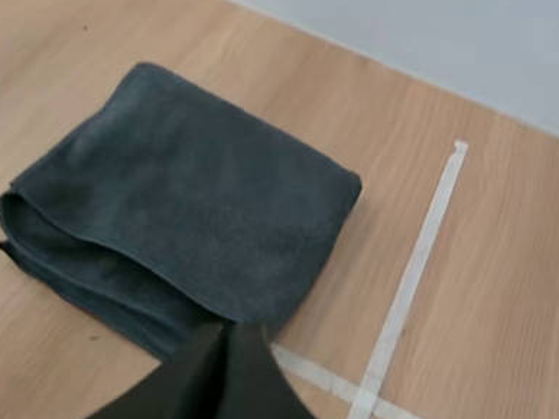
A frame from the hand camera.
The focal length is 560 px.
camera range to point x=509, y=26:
441 mm
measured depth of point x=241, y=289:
338 mm
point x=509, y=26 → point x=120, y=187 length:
327 mm
